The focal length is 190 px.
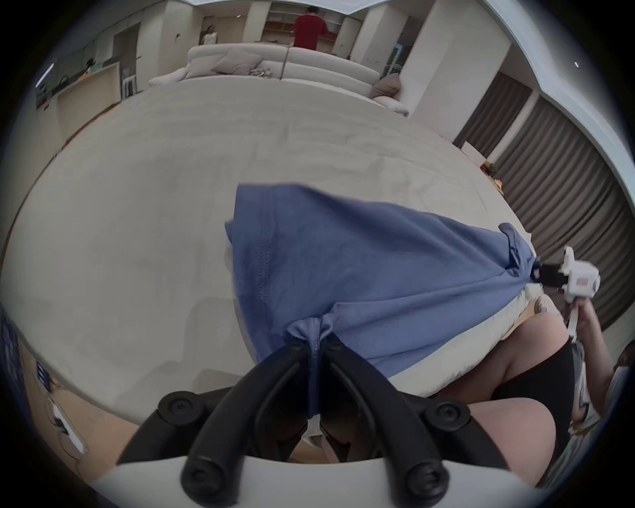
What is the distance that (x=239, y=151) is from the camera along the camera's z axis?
0.569ft

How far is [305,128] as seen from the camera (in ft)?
0.80

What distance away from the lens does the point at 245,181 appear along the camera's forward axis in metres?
0.15

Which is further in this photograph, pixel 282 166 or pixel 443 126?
pixel 443 126

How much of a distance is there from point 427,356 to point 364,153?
0.27 meters

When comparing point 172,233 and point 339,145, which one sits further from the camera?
point 339,145

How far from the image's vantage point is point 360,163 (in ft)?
0.75

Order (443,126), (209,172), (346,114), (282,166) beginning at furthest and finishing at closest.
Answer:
(443,126), (346,114), (282,166), (209,172)

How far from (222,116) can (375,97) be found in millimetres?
2373

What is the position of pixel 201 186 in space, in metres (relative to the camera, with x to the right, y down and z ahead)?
(-0.101, -0.060, 0.137)

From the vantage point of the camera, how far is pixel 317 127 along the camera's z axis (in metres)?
0.26

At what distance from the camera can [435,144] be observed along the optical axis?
0.56m

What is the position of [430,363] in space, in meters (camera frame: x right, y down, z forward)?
(0.082, 0.080, 0.106)

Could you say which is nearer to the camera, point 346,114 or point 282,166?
point 282,166

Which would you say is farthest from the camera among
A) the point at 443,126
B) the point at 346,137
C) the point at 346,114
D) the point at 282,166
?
the point at 443,126

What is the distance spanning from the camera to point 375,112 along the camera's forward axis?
0.52 meters

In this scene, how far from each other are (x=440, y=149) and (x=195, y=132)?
0.77 m

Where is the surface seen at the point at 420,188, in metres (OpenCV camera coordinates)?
(0.159, -0.103, 0.251)

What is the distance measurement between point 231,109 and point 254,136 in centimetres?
13.6

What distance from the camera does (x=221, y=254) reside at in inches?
4.50

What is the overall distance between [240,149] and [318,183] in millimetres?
98

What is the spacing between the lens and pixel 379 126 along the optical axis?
39.0 cm

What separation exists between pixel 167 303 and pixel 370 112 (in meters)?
0.69
